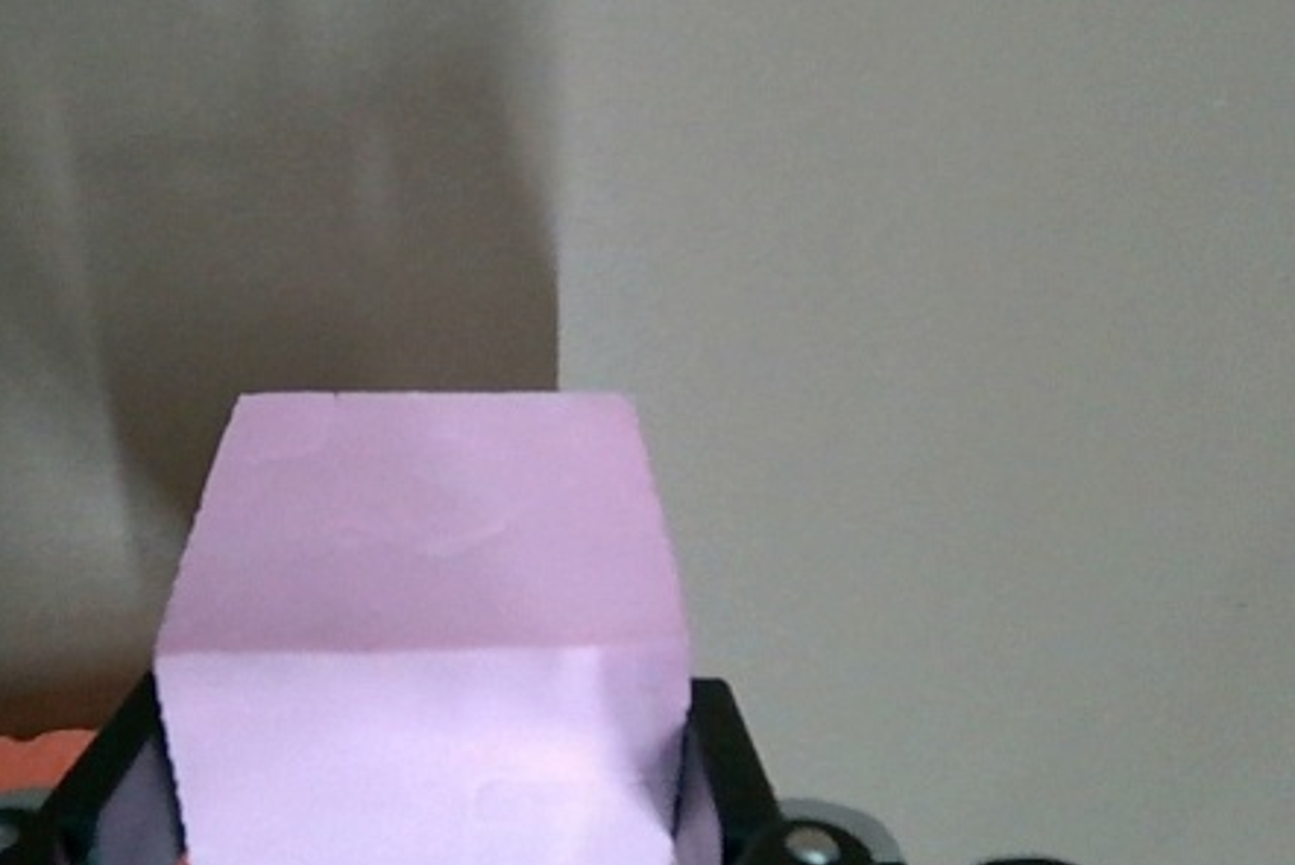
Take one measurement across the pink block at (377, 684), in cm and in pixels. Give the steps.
Real span ≈ 6.2 cm
Opposite edges: (159, 684), (687, 684)
Span in pixels = 687 − 159 = 528 px
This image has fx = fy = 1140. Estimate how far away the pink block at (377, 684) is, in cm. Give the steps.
Depth = focal length × real span ÷ span in pixels = 1140 × 6.2 ÷ 528 = 13.4 cm
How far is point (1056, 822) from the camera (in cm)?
30.3
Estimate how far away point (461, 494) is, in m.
0.156
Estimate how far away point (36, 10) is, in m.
0.170
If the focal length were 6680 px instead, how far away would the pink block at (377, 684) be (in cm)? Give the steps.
Depth = focal length × real span ÷ span in pixels = 6680 × 6.2 ÷ 528 = 78.4 cm
